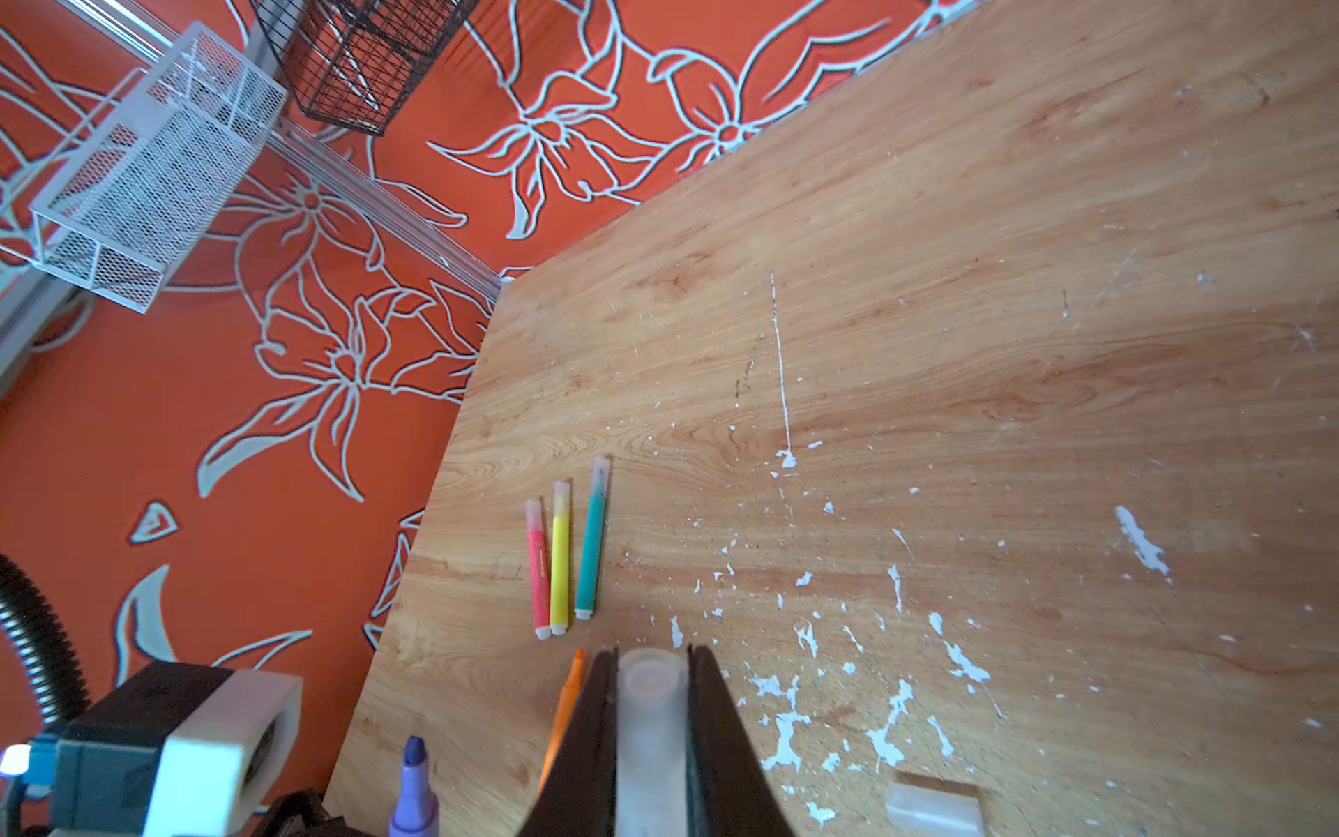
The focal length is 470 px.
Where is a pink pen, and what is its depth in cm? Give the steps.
Pixel: (532, 503)
Edge pixels: (534, 500), (544, 639)
Span in pixels = sqrt((544 - 534)^2 + (639 - 500)^2) = 139 px
Physical span: about 13.4 cm
Depth = focal length * physical span / span in pixels = 470 * 13.4 / 139 = 45.3 cm
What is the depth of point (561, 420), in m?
0.54
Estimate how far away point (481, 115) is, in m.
0.60
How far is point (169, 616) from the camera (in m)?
0.51
